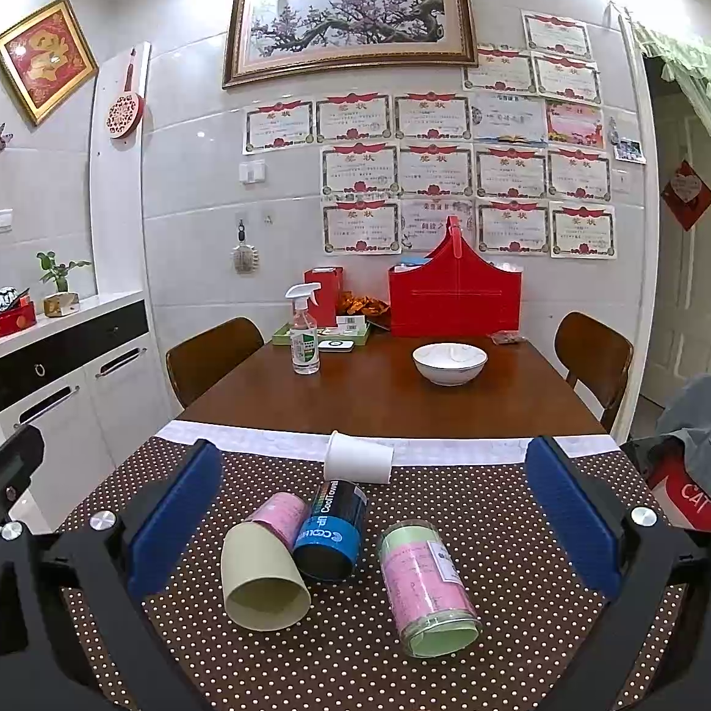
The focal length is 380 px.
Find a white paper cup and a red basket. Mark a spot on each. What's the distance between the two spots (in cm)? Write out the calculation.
White paper cup: pixel (360, 458), depth: about 48.8 cm
Red basket: pixel (454, 299), depth: about 113.2 cm
Gap in the image plane: about 38.0 cm
Depth gap = 113.2 - 48.8 = 64.4 cm
Distance = sqrt(gap in the image plane^2 + depth gap^2) = sqrt(38.0^2 + 64.4^2) = 74.8 cm
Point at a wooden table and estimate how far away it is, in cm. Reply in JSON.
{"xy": [384, 397], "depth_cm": 77.6}
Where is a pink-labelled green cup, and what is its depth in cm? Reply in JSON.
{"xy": [427, 586], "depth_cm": 26.3}
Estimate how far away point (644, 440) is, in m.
0.561
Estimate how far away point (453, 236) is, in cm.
106.4
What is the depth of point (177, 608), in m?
0.272
